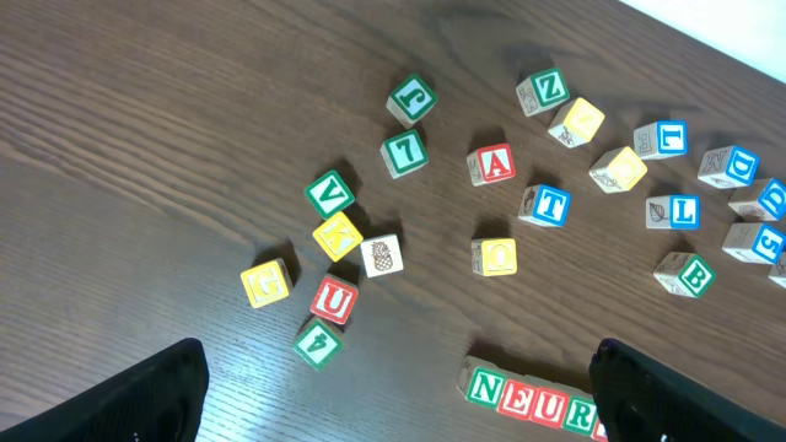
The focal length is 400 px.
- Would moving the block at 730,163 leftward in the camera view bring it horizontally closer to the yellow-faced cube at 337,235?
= yes
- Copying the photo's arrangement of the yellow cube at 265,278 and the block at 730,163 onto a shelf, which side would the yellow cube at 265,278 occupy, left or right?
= left
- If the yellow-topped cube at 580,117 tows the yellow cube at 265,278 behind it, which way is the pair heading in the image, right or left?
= right
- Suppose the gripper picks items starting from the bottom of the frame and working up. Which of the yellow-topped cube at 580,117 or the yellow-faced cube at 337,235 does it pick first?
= the yellow-faced cube
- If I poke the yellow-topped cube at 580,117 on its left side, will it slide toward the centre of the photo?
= no
